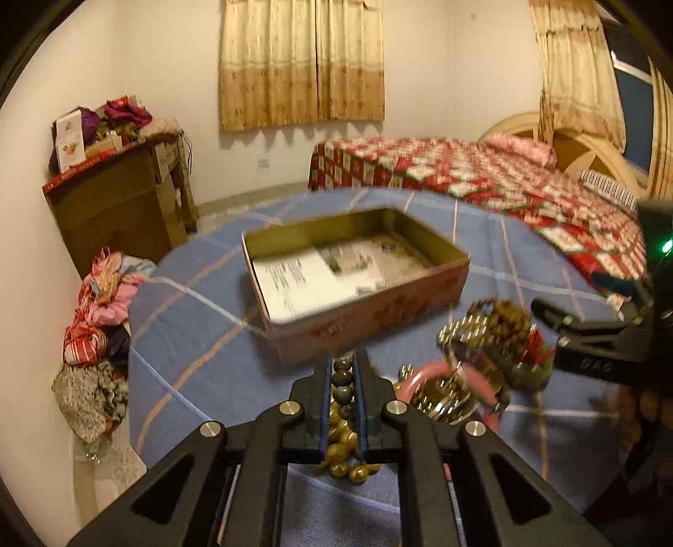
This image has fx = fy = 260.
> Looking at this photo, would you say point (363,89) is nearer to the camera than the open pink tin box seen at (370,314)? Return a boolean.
false
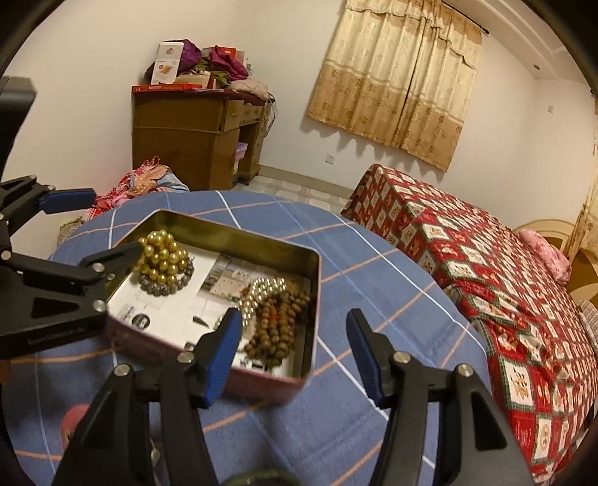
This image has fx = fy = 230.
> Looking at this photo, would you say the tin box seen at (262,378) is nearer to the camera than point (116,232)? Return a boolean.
true
